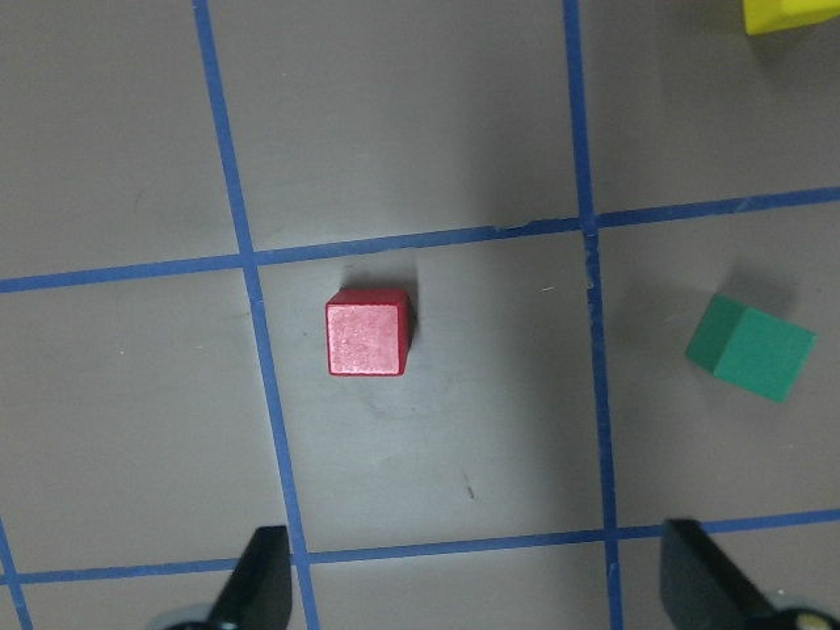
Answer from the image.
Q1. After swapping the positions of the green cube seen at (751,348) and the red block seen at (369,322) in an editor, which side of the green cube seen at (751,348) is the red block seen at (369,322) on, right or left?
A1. right

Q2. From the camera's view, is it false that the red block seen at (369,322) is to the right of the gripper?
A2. yes

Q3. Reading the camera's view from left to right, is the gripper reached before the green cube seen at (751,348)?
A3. yes

